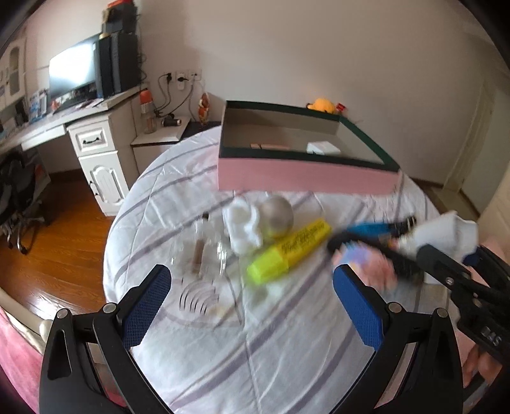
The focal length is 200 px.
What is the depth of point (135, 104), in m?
0.860
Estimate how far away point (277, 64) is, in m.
1.016
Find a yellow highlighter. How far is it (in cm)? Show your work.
Position in the image: (298, 245)
Edges: (280, 240), (298, 262)
Span in pixels = √((298 - 280)² + (262 - 240)²) = 28 px
True span ≈ 2.6 cm
Distance from the camera = focal length · true span / span in pixels = 200 · 2.6 / 28 = 18.6 cm
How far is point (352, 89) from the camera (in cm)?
113.1
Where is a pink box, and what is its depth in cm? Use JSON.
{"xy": [252, 161], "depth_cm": 22.0}
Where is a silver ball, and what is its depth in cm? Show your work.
Position in the image: (277, 214)
Edges: (274, 195), (278, 237)
Span in pixels = √((278 - 274)² + (237 - 195)²) = 42 px
True span ≈ 3.9 cm
Distance from the camera = focal length · true span / span in pixels = 200 · 3.9 / 42 = 18.6 cm
